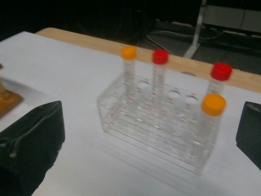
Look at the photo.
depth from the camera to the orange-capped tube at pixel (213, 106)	16 centimetres
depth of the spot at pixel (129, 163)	25 centimetres
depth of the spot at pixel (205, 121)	18 centimetres
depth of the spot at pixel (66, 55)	47 centimetres
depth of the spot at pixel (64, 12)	151 centimetres
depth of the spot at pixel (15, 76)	41 centimetres
